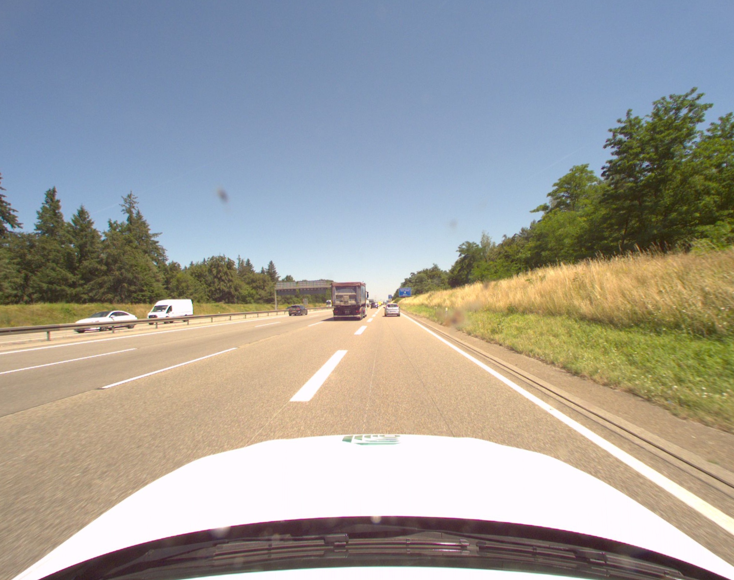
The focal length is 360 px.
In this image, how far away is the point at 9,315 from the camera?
35.6m

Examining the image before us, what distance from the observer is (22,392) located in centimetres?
642

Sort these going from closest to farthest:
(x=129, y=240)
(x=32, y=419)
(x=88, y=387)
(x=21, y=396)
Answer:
(x=32, y=419), (x=21, y=396), (x=88, y=387), (x=129, y=240)

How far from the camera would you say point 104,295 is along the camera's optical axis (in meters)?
65.6

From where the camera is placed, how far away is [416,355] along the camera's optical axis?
10230 millimetres

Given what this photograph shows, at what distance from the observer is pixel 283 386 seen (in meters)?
6.52

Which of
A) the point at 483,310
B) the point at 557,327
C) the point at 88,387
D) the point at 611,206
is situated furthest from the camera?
the point at 611,206

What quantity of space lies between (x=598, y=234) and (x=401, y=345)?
96.3 ft

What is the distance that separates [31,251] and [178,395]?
94.4m

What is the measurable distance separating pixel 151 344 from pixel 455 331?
13415 millimetres

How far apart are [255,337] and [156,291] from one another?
72.0 meters

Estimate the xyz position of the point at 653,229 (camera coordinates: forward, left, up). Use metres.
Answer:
(25.67, -20.59, 4.28)

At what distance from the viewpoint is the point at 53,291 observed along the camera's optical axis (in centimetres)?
6348

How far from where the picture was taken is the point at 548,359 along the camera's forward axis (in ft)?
27.0

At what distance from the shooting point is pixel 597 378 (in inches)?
249

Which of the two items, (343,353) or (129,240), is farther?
(129,240)

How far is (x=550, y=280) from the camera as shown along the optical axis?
49.9 feet

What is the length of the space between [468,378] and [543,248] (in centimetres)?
3373

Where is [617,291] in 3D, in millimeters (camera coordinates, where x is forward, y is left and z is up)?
(9977, -7029, -51)

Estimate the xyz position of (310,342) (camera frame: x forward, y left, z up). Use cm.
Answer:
(1422, 222, -207)

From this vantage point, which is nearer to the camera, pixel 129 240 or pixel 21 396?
pixel 21 396

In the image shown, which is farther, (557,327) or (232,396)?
(557,327)

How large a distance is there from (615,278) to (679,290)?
9.26ft
